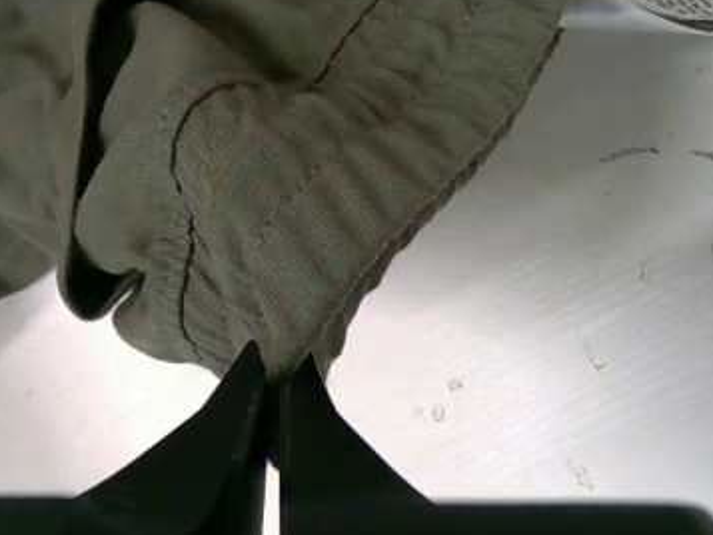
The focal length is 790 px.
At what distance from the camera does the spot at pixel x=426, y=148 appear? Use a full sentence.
The range from the camera to the spot at pixel x=426, y=148 is 150 mm.
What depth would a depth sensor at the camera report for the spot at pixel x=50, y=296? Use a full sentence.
Relative to the camera, the spot at pixel x=50, y=296 sits at a depth of 353 mm.
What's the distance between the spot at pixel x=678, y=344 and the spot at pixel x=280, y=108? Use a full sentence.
The real-world distance between the spot at pixel x=678, y=344 and the spot at pixel x=280, y=108 is approximately 149 mm.
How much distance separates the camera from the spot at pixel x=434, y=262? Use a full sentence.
The spot at pixel x=434, y=262 has a depth from the camera of 263 mm.
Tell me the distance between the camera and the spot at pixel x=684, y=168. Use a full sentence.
In camera coordinates, the spot at pixel x=684, y=168 has a depth of 219 mm.
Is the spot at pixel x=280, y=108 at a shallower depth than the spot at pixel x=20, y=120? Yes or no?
Yes
